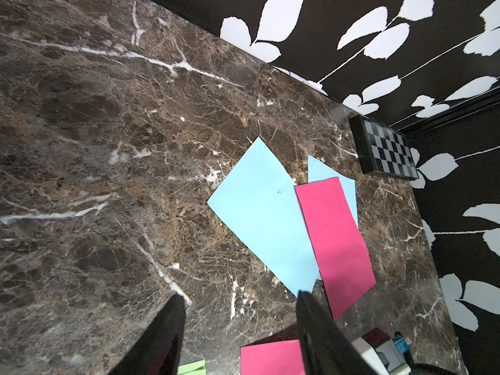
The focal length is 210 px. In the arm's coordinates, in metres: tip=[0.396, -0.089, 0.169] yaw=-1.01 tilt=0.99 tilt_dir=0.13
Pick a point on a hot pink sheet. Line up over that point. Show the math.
Hot pink sheet: pixel (336, 237)
Going straight down, the gripper lands at: (158, 286)
Error right in the picture ~ 0.309 m
Error up in the picture ~ 0.068 m
Picture right, in the arm's axes = (cos(yaw), sin(yaw)) = (cos(-1.01), sin(-1.01)) = (0.532, -0.847)
Picture up, in the arm's axes = (-sin(yaw), cos(yaw)) = (0.847, 0.532)
Move = error right * picture right + error up * picture up = 0.309 * (0.532, -0.847) + 0.068 * (0.847, 0.532) = (0.222, -0.226) m
Target = tip + move = (0.396, -0.089) + (0.222, -0.226) = (0.618, -0.315) m
Length of the move = sqrt(0.222**2 + (-0.226)**2) = 0.317 m
Already lined up (within 0.02 m)? 0.317 >= 0.02, so no
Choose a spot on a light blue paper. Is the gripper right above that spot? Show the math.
Light blue paper: pixel (254, 203)
Going straight down, the gripper lands at: (158, 286)
Error right in the picture ~ 0.123 m
Error up in the picture ~ 0.101 m
Picture right, in the arm's axes = (cos(yaw), sin(yaw)) = (cos(-1.01), sin(-1.01)) = (0.532, -0.847)
Picture up, in the arm's axes = (-sin(yaw), cos(yaw)) = (0.847, 0.532)
Move = error right * picture right + error up * picture up = 0.123 * (0.532, -0.847) + 0.101 * (0.847, 0.532) = (0.151, -0.050) m
Target = tip + move = (0.396, -0.089) + (0.151, -0.050) = (0.547, -0.139) m
Length of the move = sqrt(0.151**2 + (-0.050)**2) = 0.159 m
Lined up (within 0.02 m)? 0.159 >= 0.02, so no
